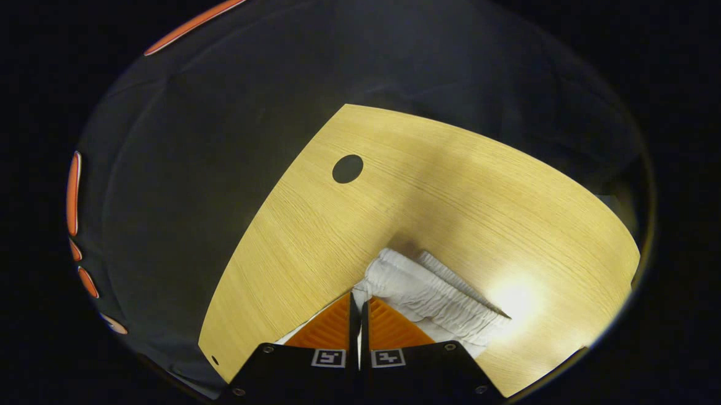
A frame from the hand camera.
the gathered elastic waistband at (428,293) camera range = 6.1 in
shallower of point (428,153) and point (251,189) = Point (428,153)
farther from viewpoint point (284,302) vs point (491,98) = Point (491,98)
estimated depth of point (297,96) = 12.0 in
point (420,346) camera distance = 2.5 in
